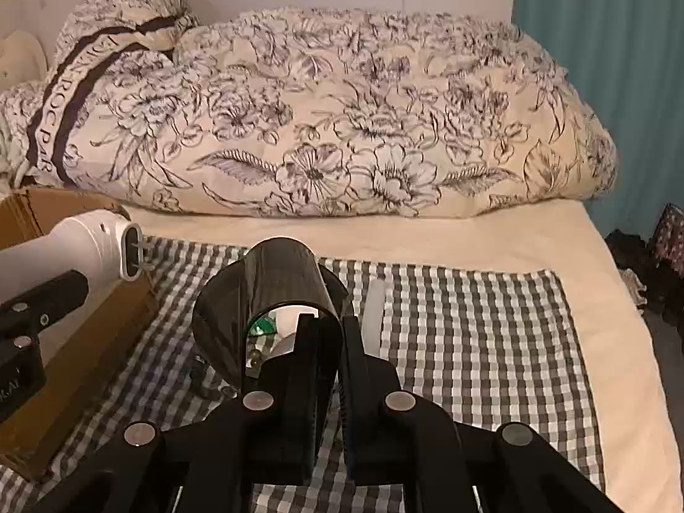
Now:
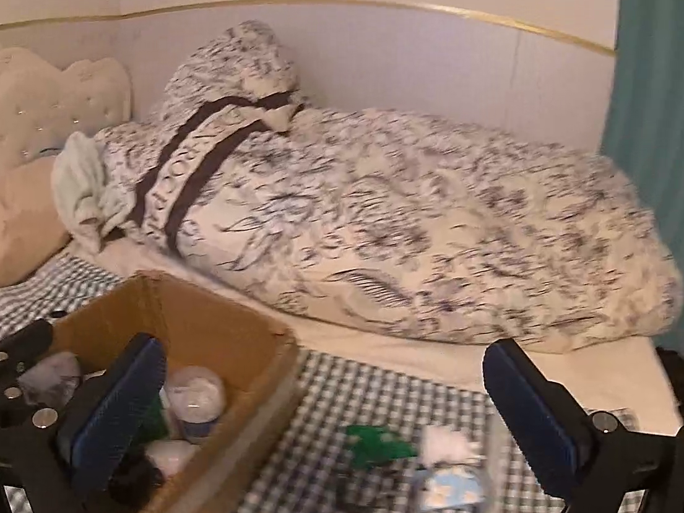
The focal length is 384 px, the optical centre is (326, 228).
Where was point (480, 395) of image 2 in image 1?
[360, 263]
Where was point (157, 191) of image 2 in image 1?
[43, 127]
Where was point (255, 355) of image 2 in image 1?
hidden
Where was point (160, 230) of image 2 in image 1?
[50, 162]
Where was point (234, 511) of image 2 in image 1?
[98, 404]
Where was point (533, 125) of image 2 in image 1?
[435, 7]
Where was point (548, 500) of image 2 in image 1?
[446, 380]
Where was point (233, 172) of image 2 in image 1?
[104, 91]
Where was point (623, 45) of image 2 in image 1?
out of view
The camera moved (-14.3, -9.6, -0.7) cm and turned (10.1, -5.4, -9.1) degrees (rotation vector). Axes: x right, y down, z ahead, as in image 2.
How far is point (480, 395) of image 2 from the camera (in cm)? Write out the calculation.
Same point in image 1: (360, 263)
Lens distortion: too large to triangulate
Estimated depth ≈ 46.6 cm
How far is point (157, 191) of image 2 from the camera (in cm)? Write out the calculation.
Same point in image 1: (43, 127)
Lens distortion: too large to triangulate
Estimated depth ≈ 63.6 cm
